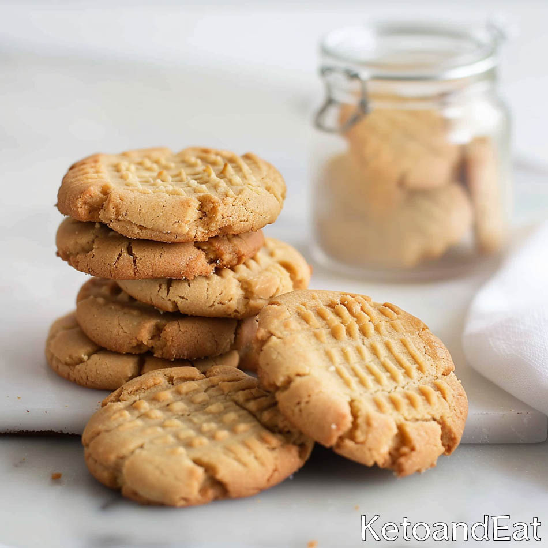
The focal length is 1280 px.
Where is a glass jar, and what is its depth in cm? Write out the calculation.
Position in the image: (409, 150)
Edge pixels: (402, 277), (416, 24)
Apparent size = √((416 - 402)² + (277 - 24)²) = 253 px
Real size ≈ 11.0 cm
Depth = focal length × real size / apparent size = 1280 × 11.0 / 253 = 55.7 cm
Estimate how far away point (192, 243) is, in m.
0.441
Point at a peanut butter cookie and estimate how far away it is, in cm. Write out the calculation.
Position in the image: (149, 253)
Edge pixels: (57, 250), (253, 255)
Apparent size = √((253 - 57)² + (255 - 250)²) = 196 px
Real size ≈ 6.7 cm
Depth = focal length × real size / apparent size = 1280 × 6.7 / 196 = 43.8 cm
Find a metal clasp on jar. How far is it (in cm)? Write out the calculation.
Position in the image: (341, 98)
Edge pixels: (333, 132), (347, 68)
Apparent size = √((347 - 333)² + (132 - 68)²) = 66 px
Real size ≈ 2.9 cm
Depth = focal length × real size / apparent size = 1280 × 2.9 / 66 = 56.2 cm
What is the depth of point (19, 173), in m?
0.678
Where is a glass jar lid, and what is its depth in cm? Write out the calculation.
Position in the image: (414, 51)
Edge pixels: (322, 49), (497, 49)
Apparent size = 497 - 322 = 175 px
Real size ≈ 7.9 cm
Depth = focal length × real size / apparent size = 1280 × 7.9 / 175 = 57.8 cm
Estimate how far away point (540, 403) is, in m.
0.445
